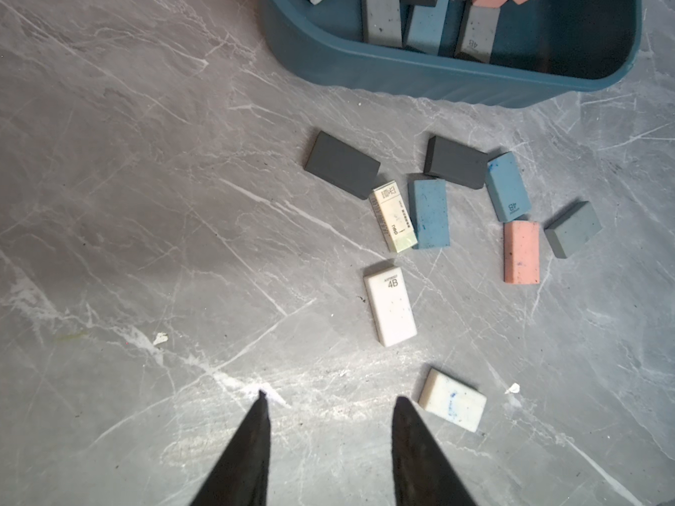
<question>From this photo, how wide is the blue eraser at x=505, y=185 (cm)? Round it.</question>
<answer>3</answer>
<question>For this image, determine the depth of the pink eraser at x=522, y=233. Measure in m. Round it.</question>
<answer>0.25</answer>
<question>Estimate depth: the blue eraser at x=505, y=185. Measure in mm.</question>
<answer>247</answer>
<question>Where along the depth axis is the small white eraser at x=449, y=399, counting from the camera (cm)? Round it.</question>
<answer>23</answer>
